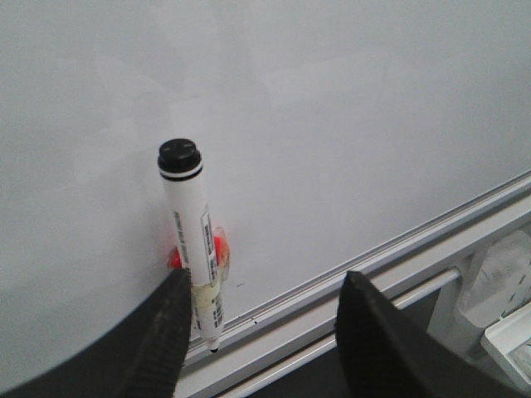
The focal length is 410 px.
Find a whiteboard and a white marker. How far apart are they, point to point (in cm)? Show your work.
Whiteboard: pixel (345, 122), depth ≈ 20.0 cm
White marker: pixel (179, 157), depth ≈ 14.0 cm
Offset in the image plane ≈ 7.1 cm
Depth offset = 20.0 - 14.0 = 6.0 cm
Distance = √(offset in the image plane² + depth offset²) = √(7.1² + 6.0²) = 9.3 cm
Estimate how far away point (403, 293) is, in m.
0.375
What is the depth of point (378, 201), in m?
0.252
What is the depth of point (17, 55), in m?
0.123
